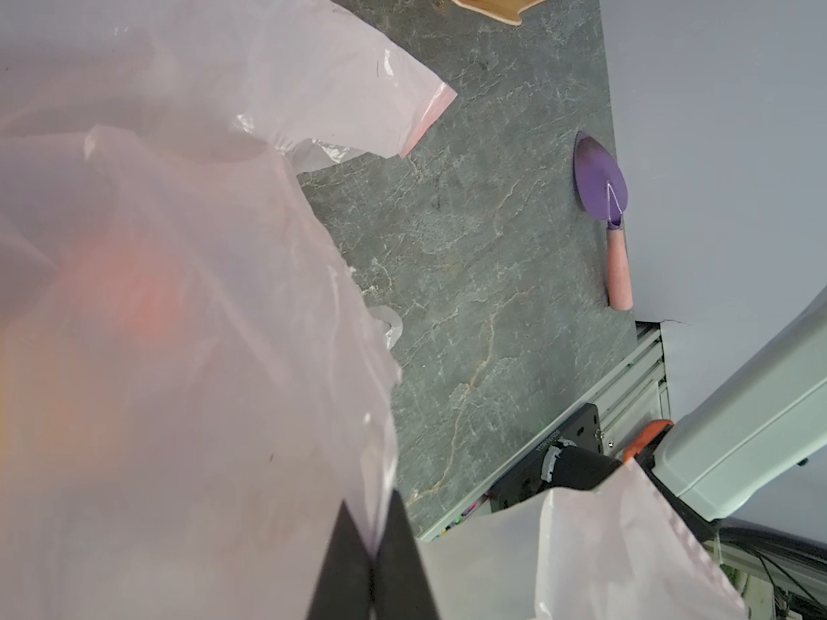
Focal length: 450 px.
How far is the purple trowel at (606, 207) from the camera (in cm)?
52.8
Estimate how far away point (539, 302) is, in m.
0.47
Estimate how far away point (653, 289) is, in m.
0.64
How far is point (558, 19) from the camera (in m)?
0.51
